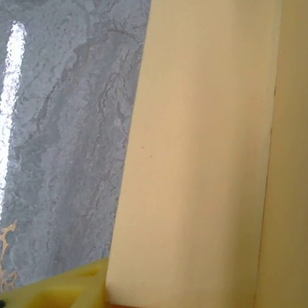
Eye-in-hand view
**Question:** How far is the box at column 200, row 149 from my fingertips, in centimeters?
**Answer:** around 4.4 cm

